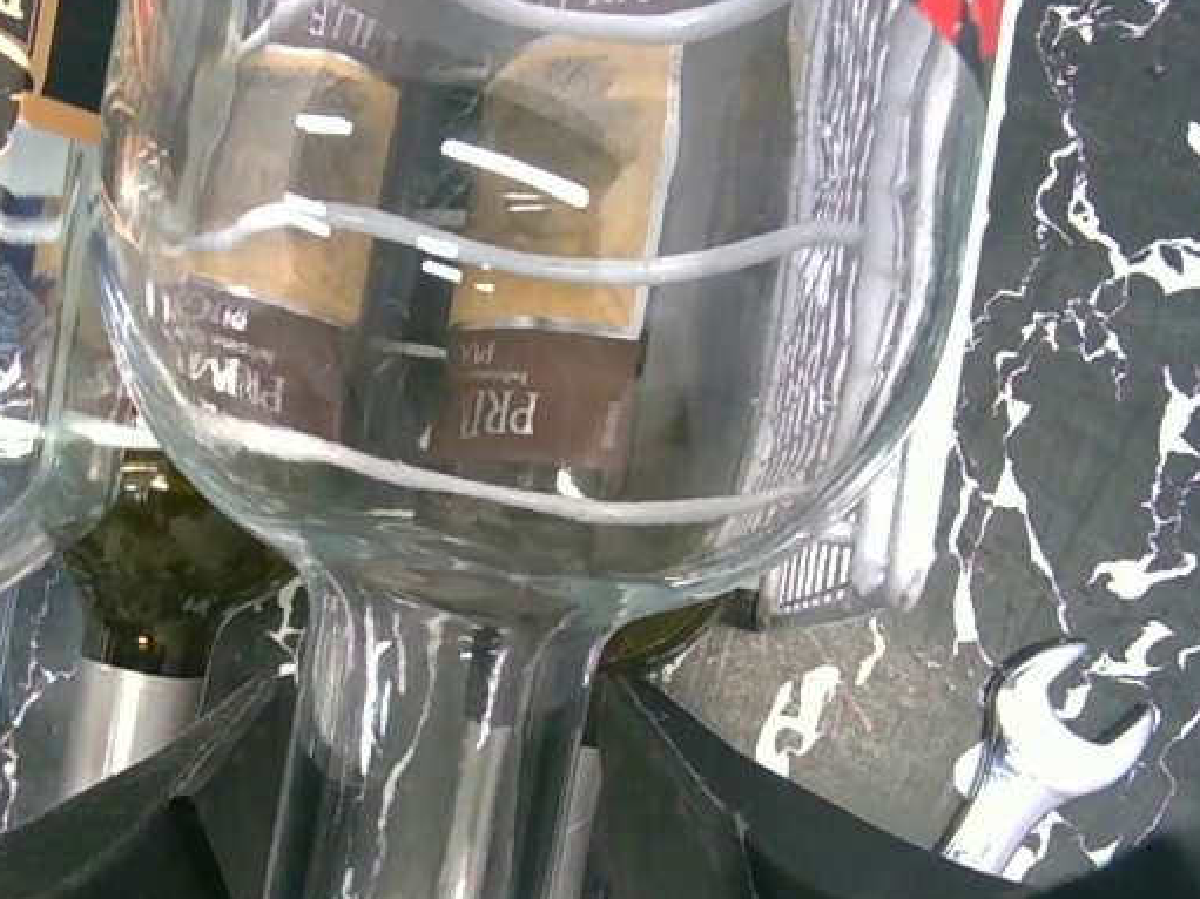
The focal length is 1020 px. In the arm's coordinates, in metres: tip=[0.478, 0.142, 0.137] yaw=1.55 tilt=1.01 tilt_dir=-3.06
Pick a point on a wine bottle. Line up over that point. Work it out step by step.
Wine bottle: at (163, 564)
Where the gripper would land: (446, 692)
Offset right in the picture ≈ -0.073 m
Offset up in the picture ≈ 0.027 m
Picture right, in the arm's axes = (cos(yaw), sin(yaw)) = (cos(1.55), sin(1.55)) = (0.021, 1.000)
Picture up, in the arm's axes = (-sin(yaw), cos(yaw)) = (-1.000, 0.021)
Move = offset right * picture right + offset up * picture up = -0.073 * (0.021, 1.000) + 0.027 * (-1.000, 0.021) = (-0.029, -0.072) m
Goal = tip + move = (0.478, 0.142) + (-0.029, -0.072) = (0.449, 0.070) m
Length of the move = sqrt((-0.029)^2 + (-0.072)^2) = 0.078 m
Lined up before moving (within 0.02 m)? 0.078 >= 0.02, so no
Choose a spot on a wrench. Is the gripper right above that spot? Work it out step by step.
Wrench: at (1048, 768)
Where the gripper would land: (446, 692)
Offset right in the picture ≈ 0.125 m
Offset up in the picture ≈ -0.020 m
Picture right, in the arm's axes = (cos(yaw), sin(yaw)) = (cos(1.55), sin(1.55)) = (0.021, 1.000)
Picture up, in the arm's axes = (-sin(yaw), cos(yaw)) = (-1.000, 0.021)
Move = offset right * picture right + offset up * picture up = 0.125 * (0.021, 1.000) + (-0.020) * (-1.000, 0.021) = (0.023, 0.125) m
Goal = tip + move = (0.478, 0.142) + (0.023, 0.125) = (0.501, 0.267) m
Length of the move = sqrt(0.023^2 + 0.125^2) = 0.127 m
Lined up (within 0.02 m)? 0.127 >= 0.02, so no
